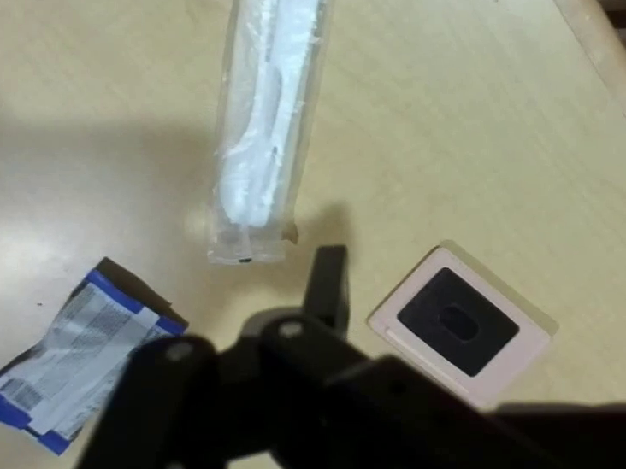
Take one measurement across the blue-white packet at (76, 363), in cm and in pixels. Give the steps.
Real span ≈ 14.1 cm
Edges: (15, 428), (150, 287)
Span in pixels = √((150 - 15)² + (428 - 287)²) = 195 px
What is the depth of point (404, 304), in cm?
43.5
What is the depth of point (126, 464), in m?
0.083
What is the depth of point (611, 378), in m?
0.480
